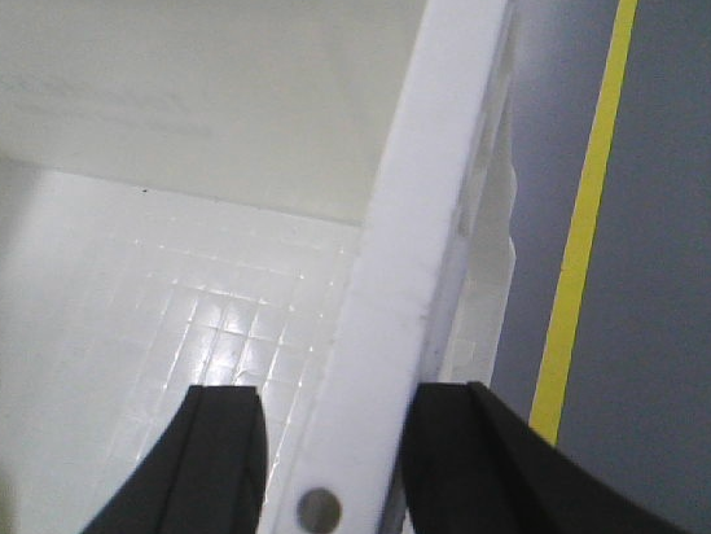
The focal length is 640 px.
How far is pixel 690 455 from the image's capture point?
41.14 inches

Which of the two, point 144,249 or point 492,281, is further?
point 144,249

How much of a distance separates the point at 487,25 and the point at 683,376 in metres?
1.080

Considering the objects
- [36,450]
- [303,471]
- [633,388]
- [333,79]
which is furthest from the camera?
[633,388]

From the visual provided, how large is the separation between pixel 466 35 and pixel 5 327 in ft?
1.117

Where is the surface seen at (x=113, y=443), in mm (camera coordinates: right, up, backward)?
(-124, -91, -327)

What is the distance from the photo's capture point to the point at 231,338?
337 millimetres

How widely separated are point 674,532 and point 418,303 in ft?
0.162

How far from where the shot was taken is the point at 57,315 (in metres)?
0.360

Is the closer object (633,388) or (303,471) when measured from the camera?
(303,471)

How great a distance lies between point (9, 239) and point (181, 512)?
0.372 m

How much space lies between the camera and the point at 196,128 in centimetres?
30.9

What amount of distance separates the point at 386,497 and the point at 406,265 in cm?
3.8

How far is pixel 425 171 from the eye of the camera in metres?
0.118

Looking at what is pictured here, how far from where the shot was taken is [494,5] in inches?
5.01

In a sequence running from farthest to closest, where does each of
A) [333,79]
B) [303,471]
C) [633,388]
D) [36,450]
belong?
1. [633,388]
2. [36,450]
3. [333,79]
4. [303,471]

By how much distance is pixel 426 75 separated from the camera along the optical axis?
124 millimetres

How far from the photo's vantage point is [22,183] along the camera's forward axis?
40.9 centimetres

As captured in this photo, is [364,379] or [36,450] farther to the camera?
[36,450]

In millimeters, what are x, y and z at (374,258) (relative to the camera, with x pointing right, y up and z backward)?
(3, 1, -113)

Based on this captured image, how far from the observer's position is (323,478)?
0.095m

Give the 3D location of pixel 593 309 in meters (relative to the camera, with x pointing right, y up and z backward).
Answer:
(0.387, -0.068, -1.064)

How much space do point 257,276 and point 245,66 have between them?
0.129 metres
